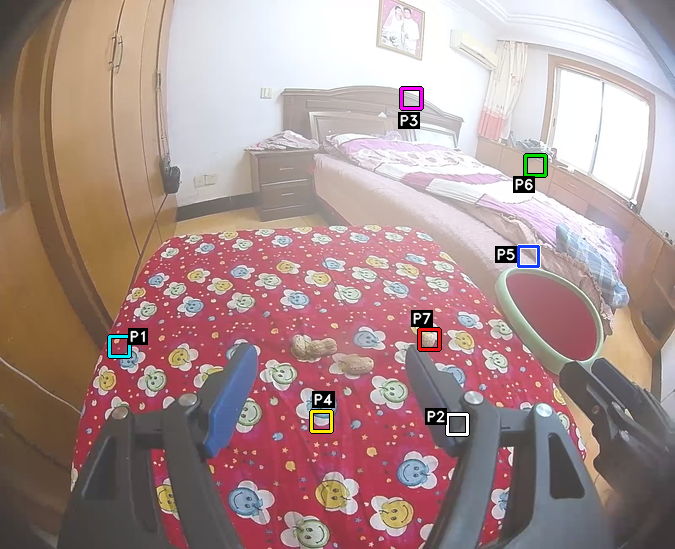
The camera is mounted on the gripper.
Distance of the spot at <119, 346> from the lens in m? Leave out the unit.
0.239

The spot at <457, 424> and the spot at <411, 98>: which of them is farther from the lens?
spot at <411, 98>

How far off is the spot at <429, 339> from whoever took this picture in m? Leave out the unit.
0.279

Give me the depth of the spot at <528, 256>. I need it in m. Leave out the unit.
0.703

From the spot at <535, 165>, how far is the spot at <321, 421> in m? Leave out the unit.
3.369

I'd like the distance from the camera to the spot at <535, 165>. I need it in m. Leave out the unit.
2.124

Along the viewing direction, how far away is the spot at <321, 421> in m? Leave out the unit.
0.210

